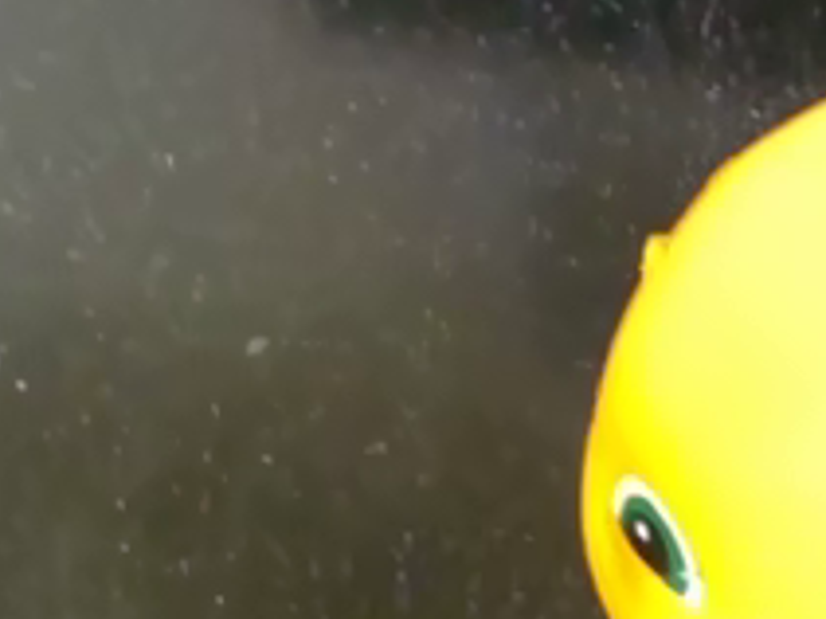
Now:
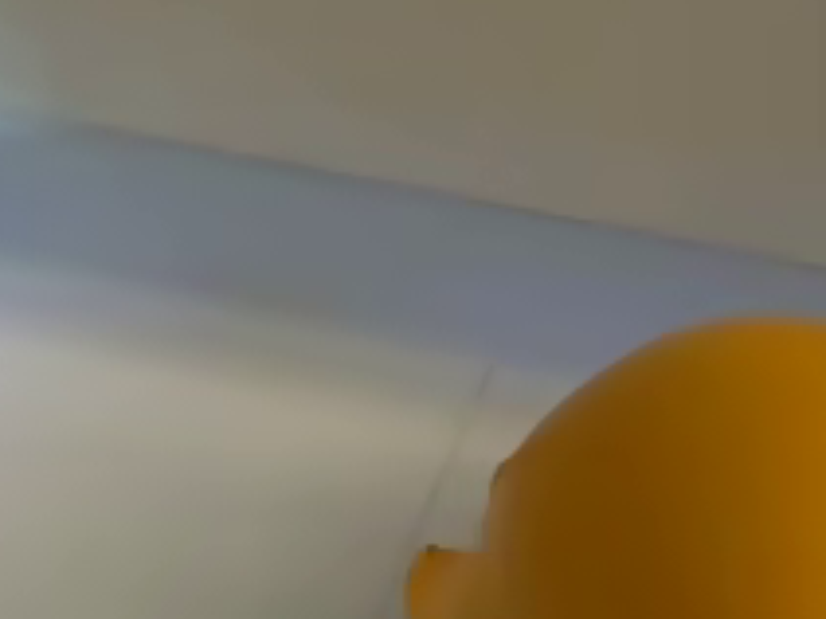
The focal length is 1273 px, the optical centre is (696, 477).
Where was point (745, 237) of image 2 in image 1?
out of view
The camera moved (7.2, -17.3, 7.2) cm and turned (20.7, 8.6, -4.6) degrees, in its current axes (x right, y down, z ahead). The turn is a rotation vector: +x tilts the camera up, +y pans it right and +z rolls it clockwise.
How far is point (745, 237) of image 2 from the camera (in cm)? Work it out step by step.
Same point in image 1: out of view, so can't triangulate
Depth by eye ≈ 28.2 cm
